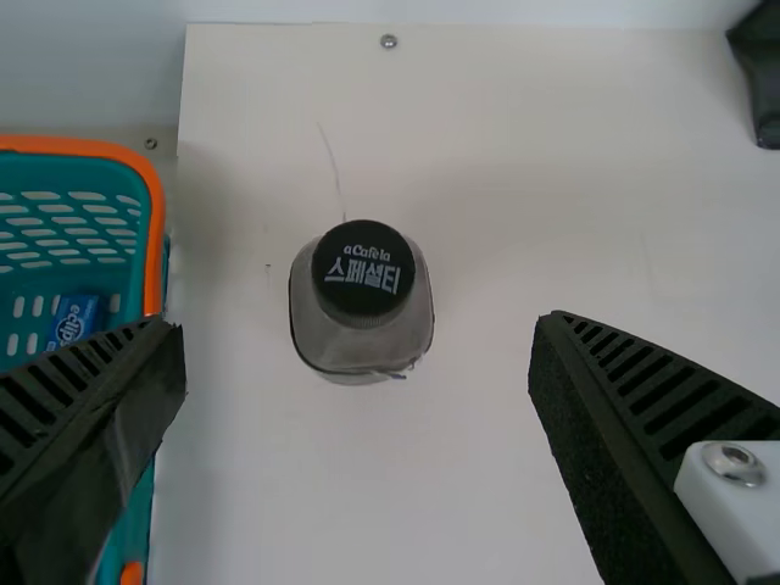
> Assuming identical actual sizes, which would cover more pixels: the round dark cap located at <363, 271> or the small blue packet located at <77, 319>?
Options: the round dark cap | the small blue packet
the round dark cap
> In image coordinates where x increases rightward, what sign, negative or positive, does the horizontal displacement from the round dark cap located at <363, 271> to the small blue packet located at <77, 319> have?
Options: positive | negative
negative
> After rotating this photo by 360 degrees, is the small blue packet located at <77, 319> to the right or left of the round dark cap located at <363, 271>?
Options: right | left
left
